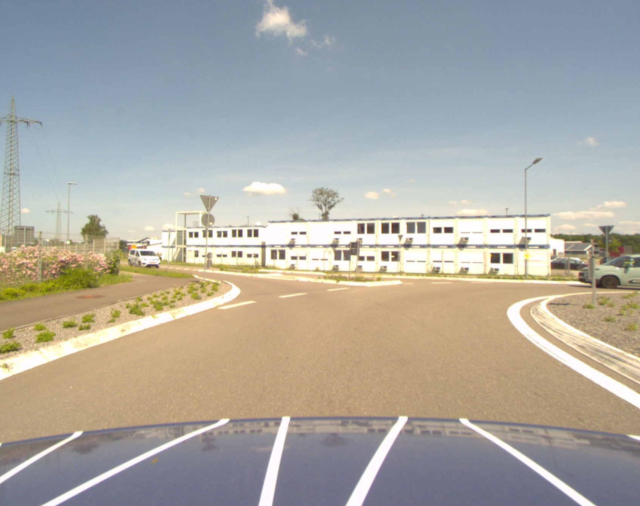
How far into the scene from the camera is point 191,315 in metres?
8.21

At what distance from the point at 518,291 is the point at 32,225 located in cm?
5230

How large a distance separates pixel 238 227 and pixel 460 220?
93.0ft

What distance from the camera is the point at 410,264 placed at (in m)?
35.4

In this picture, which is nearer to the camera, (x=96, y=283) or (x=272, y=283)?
(x=96, y=283)

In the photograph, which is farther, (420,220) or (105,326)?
(420,220)

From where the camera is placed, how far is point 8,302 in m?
8.84

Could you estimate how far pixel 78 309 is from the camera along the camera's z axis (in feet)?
28.1

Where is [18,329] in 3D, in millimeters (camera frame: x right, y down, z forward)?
(-5958, 1517, 6298)

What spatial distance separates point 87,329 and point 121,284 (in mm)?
8798

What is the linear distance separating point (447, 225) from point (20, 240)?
107ft

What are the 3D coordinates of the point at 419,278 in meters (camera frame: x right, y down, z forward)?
(6.49, 1.68, 24.04)

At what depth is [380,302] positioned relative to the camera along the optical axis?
36.6 feet

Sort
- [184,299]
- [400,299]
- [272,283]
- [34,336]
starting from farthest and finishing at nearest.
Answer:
[272,283] > [400,299] > [184,299] > [34,336]

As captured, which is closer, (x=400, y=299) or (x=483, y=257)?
(x=400, y=299)

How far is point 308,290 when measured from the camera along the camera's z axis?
14702 mm

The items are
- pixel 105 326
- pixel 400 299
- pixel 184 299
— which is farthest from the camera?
pixel 400 299

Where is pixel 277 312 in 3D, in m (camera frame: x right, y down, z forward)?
(-1.16, 1.56, 9.13)

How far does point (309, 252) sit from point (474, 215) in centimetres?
1655

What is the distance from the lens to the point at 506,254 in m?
36.6

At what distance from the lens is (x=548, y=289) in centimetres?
1730

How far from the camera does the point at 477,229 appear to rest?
3386 centimetres

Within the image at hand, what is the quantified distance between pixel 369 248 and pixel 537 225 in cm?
1470
